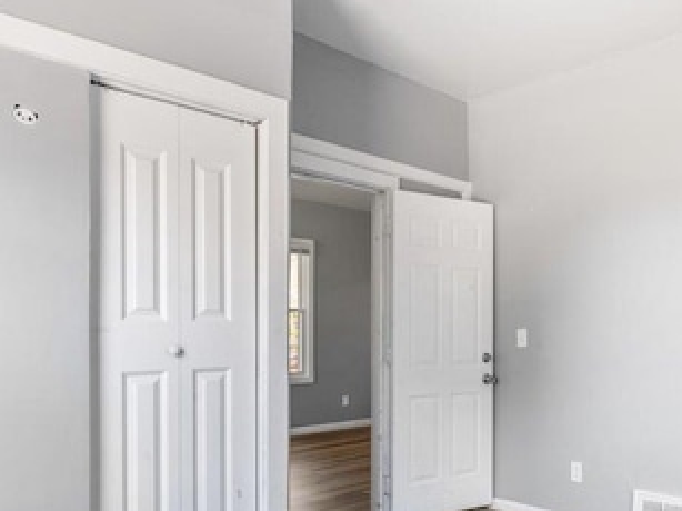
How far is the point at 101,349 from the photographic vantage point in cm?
236

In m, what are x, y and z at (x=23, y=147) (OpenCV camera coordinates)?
(-0.91, -0.30, 2.24)

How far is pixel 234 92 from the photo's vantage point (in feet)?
8.89

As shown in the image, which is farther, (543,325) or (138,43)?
(543,325)

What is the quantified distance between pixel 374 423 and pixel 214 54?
7.59 feet

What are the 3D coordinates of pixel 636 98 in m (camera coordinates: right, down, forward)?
(1.67, -0.89, 3.56)

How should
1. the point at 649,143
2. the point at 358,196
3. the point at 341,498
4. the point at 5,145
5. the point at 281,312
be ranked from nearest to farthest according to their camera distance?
the point at 5,145 < the point at 281,312 < the point at 649,143 < the point at 341,498 < the point at 358,196

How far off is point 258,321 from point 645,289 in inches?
83.1

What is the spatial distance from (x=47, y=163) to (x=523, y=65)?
2750mm

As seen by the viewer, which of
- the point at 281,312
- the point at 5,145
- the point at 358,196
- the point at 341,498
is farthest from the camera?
the point at 358,196

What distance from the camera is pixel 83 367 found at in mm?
2250

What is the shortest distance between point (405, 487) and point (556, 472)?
93 centimetres

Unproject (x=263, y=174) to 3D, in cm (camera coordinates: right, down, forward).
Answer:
(-28, -31, 276)

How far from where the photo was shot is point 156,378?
8.06 ft

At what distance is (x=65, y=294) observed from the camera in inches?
88.5

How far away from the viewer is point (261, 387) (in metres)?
2.66

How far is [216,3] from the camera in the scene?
275 cm

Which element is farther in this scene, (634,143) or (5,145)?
(634,143)

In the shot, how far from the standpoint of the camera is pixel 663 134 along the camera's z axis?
3.40m

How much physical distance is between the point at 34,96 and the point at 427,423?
2.65 meters

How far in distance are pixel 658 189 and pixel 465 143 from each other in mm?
1508

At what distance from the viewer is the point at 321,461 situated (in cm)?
598

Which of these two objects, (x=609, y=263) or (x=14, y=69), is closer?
(x=14, y=69)
